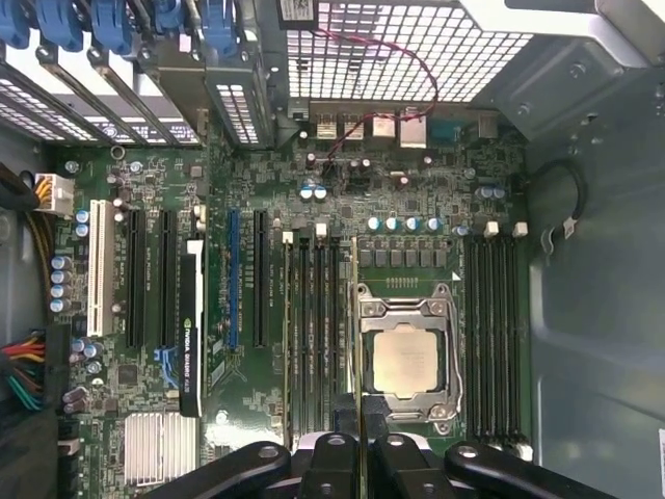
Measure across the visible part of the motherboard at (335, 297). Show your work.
Physical size ≈ 31.2 cm
Edge pixels: (61, 324), (526, 279)
Size in the image = √((526 − 61)² + (324 − 279)²) = 467 px
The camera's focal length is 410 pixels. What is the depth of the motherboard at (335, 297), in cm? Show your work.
Distance from the camera = focal length × physical size ÷ size in the image = 410 × 31.2 ÷ 467 = 27.4 cm
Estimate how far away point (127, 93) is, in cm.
19.6
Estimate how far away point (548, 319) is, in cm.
27.5
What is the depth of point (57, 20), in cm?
15.4
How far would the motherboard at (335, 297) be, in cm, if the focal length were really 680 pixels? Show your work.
Distance from the camera = focal length × physical size ÷ size in the image = 680 × 31.2 ÷ 467 = 45.4 cm
